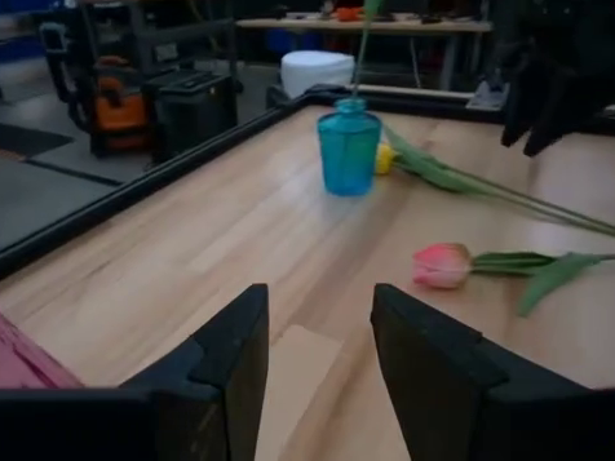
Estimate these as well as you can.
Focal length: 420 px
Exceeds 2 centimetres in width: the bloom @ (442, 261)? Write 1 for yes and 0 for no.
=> 1
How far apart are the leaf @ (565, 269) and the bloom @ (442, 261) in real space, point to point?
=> 11.0 centimetres
